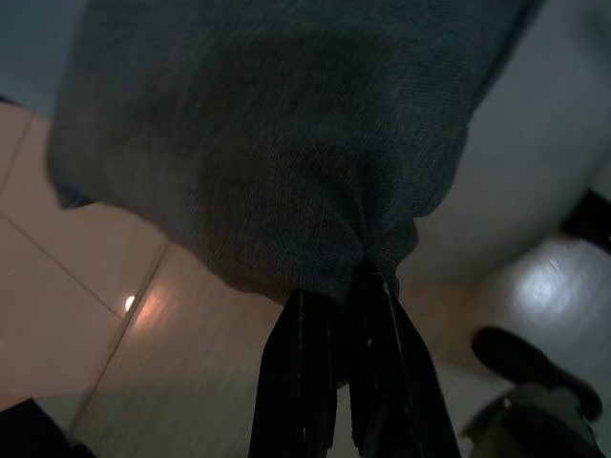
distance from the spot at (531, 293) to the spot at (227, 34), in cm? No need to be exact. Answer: It's about 62 centimetres.
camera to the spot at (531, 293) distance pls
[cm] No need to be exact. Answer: Roughly 58 centimetres from the viewpoint.
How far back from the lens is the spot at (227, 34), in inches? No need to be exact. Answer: 4 inches from the camera.
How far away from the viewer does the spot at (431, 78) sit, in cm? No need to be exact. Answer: 9 centimetres or so.
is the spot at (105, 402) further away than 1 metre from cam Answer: No
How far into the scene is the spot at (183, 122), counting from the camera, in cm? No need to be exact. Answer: Somewhere near 10 centimetres.
